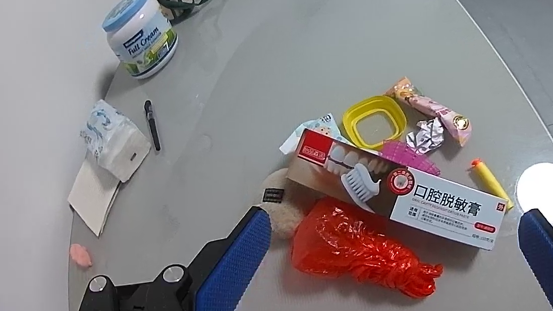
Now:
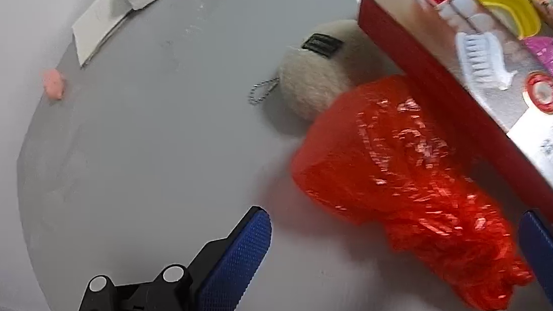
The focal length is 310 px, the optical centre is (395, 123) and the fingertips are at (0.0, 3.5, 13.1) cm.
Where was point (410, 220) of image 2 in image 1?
[359, 265]
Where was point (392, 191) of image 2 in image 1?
[344, 254]
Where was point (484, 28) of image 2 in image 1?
[354, 162]
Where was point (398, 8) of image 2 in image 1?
[305, 179]
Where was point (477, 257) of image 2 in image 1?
[396, 271]
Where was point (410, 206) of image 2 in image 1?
[356, 258]
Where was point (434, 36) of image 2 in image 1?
[329, 185]
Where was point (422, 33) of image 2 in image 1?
[322, 187]
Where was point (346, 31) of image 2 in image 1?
[282, 180]
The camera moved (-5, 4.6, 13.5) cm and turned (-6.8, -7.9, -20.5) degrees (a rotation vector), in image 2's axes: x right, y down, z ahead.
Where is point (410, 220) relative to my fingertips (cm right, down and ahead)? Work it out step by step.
In image 1: (359, 265)
Lens distortion: too large to triangulate
Estimated depth ~ 13.7 cm
Right of the camera = (x - centre x) * depth / focal length = (410 - 395) * 13.7 / 310 = 0.7 cm
Down from the camera = (y - centre y) * depth / focal length = (220 - 123) * 13.7 / 310 = 4.3 cm
From the fingertips = (right, down, depth) - fingertips = (0.7, 4.3, 13.7) - (0.0, 3.5, 13.1) = (0.7, 0.8, 0.6) cm
Between the fingers? maybe
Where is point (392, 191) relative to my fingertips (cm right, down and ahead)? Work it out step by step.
In image 1: (344, 254)
Lens distortion: too large to triangulate
Estimated depth ~ 13.4 cm
Right of the camera = (x - centre x) * depth / focal length = (392 - 395) * 13.4 / 310 = -0.1 cm
Down from the camera = (y - centre y) * depth / focal length = (191 - 123) * 13.4 / 310 = 2.9 cm
From the fingertips = (right, down, depth) - fingertips = (-0.1, 2.9, 13.4) - (0.0, 3.5, 13.1) = (-0.1, -0.6, 0.3) cm
Between the fingers? yes
